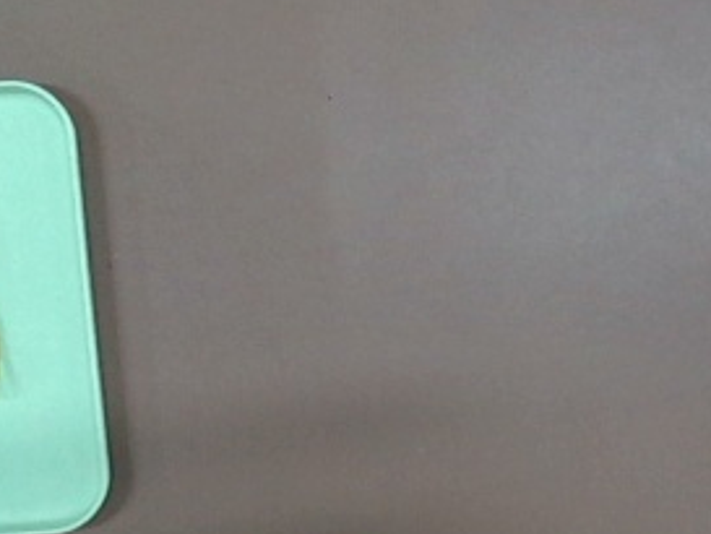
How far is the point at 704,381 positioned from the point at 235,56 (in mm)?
337

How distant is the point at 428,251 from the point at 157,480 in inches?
8.38

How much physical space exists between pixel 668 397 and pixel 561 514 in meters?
0.096

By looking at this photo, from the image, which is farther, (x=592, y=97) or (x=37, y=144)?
(x=37, y=144)

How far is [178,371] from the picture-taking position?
0.620 m

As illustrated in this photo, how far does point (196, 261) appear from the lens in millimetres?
618

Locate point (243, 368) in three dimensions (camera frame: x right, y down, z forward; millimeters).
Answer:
(-65, 61, 616)

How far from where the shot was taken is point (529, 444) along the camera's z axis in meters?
0.595

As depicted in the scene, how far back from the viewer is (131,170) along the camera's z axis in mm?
622

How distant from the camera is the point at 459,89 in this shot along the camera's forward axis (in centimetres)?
59.7

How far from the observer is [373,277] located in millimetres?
605

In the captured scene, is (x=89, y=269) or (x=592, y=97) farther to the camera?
(x=89, y=269)

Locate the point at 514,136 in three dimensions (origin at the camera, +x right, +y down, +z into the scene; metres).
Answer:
(0.094, -0.077, 0.593)

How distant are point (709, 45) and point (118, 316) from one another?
38.4 cm

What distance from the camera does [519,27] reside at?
59.2cm

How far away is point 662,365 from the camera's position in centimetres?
58.4

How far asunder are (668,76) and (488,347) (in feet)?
0.631

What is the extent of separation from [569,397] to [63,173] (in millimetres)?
324

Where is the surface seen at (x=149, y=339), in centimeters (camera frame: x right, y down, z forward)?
(-11.9, 4.4, 62.2)

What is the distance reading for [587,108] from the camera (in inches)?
23.12
